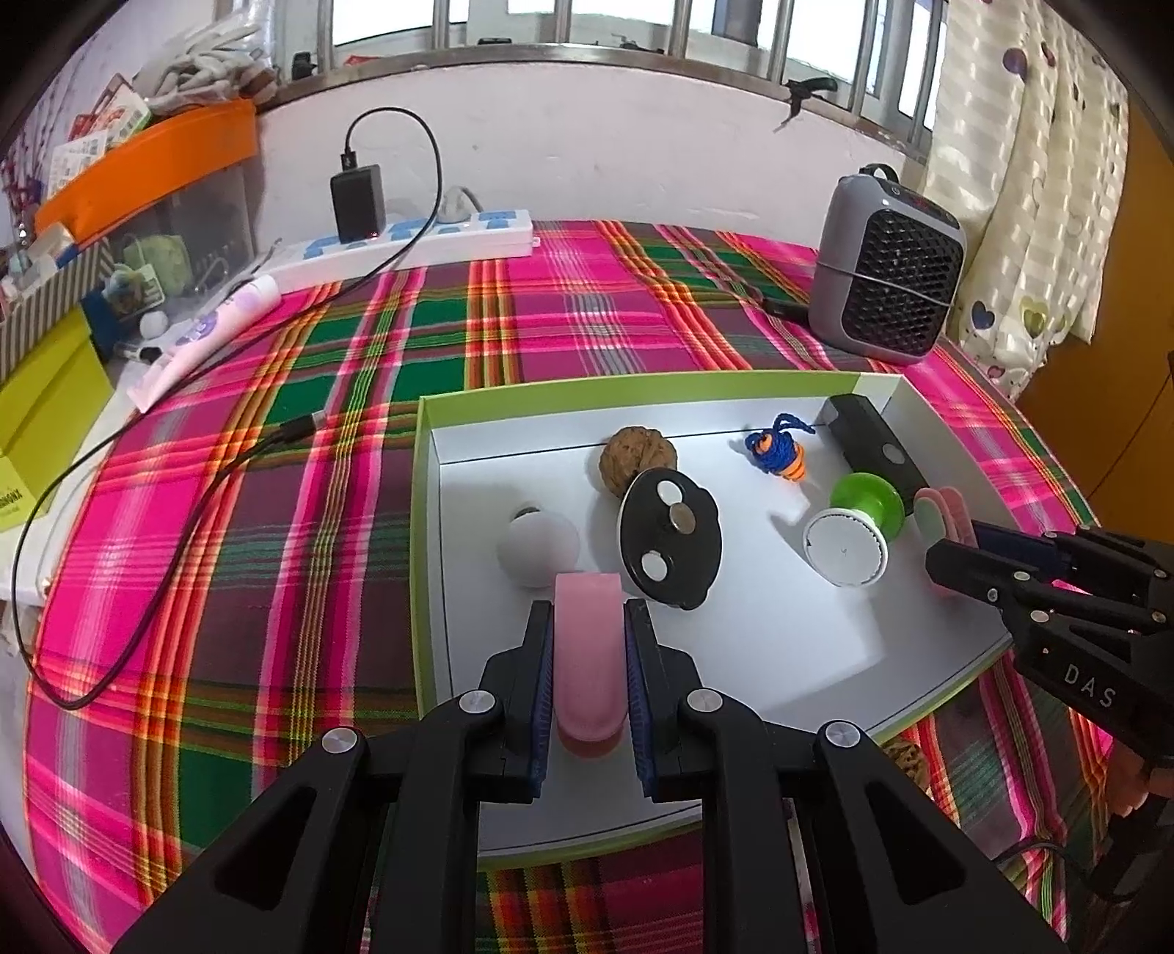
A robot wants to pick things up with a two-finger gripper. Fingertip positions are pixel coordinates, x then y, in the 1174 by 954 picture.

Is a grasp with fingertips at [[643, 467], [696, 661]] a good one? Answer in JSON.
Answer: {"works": true}

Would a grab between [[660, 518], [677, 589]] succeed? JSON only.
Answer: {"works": false, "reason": "too_narrow"}

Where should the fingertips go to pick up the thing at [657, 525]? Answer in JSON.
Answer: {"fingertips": [[646, 459], [672, 675]]}

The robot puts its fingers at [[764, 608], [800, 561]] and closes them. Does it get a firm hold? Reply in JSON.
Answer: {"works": false, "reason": "misses"}

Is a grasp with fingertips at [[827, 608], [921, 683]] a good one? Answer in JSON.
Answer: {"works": false, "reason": "misses"}

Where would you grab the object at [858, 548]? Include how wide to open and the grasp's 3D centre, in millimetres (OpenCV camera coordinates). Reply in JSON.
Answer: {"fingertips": [[773, 509], [891, 620]], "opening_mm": 64, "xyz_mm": [91, 24, 149]}

